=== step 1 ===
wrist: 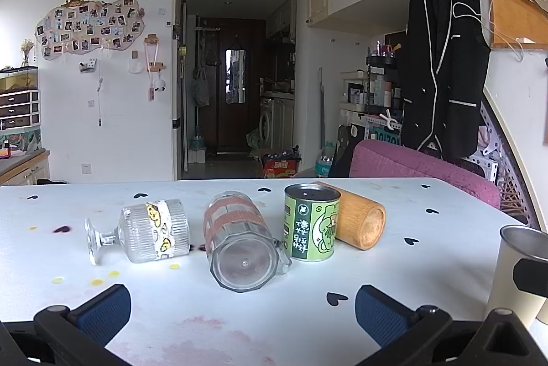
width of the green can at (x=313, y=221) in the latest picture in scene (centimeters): 6.6
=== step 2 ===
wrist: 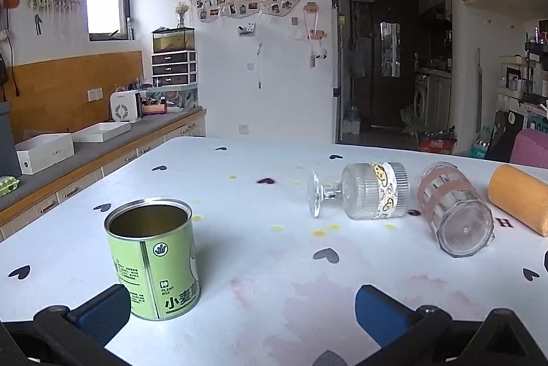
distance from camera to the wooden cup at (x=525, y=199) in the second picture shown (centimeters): 35.2
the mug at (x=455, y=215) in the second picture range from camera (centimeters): 30.8
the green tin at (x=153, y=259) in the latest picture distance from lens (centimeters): 24.4
